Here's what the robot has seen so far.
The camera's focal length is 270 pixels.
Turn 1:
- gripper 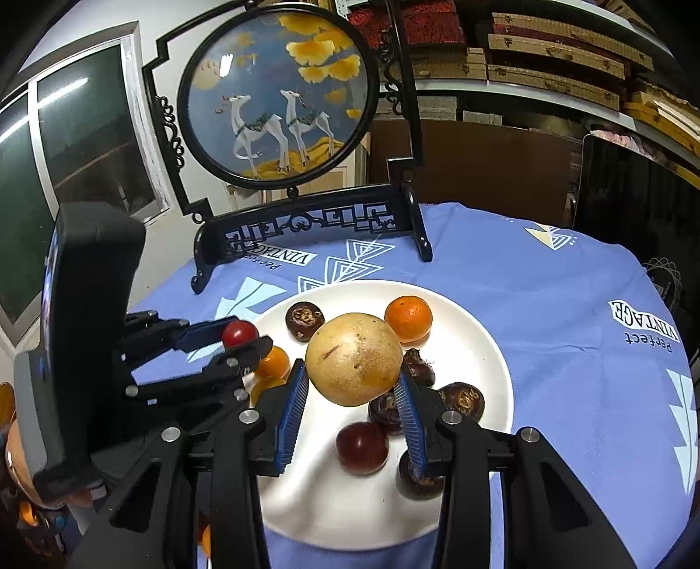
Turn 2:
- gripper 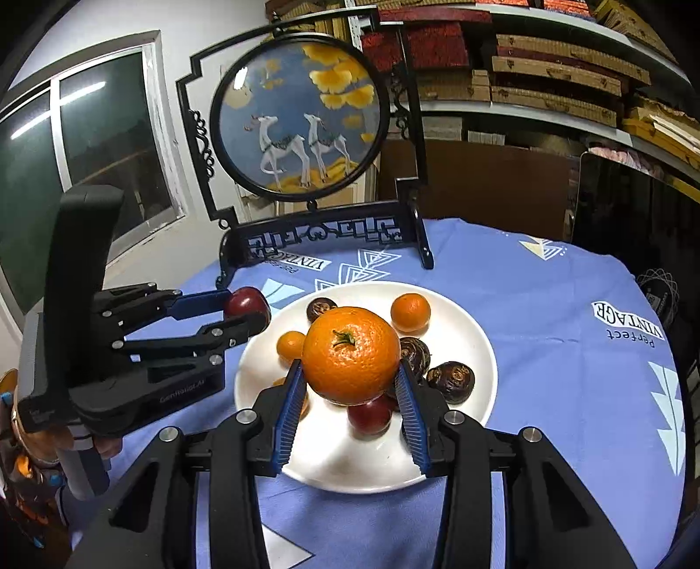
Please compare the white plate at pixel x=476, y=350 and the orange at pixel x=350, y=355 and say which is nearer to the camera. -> orange
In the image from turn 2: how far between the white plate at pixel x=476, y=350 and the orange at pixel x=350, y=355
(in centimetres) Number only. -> 19.6
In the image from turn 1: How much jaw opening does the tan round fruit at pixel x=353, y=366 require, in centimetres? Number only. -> 3.9
